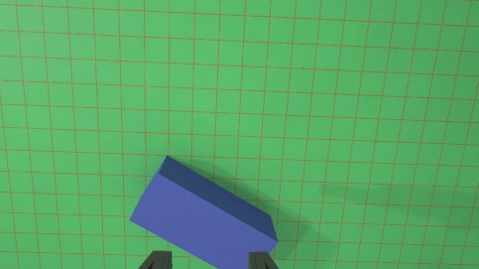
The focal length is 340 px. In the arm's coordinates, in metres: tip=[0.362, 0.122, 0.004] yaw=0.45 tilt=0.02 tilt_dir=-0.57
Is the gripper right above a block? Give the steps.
Block: at (203, 218)
Going straight down, the gripper lands at: (214, 167)
Error right in the image ≈ -0.006 m
Error up in the image ≈ -0.019 m
Image right, in the arm's axes = (cos(yaw), sin(yaw)) = (cos(0.45), sin(0.45)) = (0.900, 0.435)
Image up, in the arm's axes = (-sin(yaw), cos(yaw)) = (-0.435, 0.900)
Move = error right × image right + error up × image up = -0.006 × (0.900, 0.435) + (-0.019) × (-0.435, 0.900) = (0.003, -0.020) m
New position = tip + move = (0.362, 0.122) + (0.003, -0.020) = (0.365, 0.102) m
Length of the move = √(0.003² + (-0.020)²) = 0.02022 m
Lined up (within 0.02 m)? 0.02022 ≥ 0.02, so no
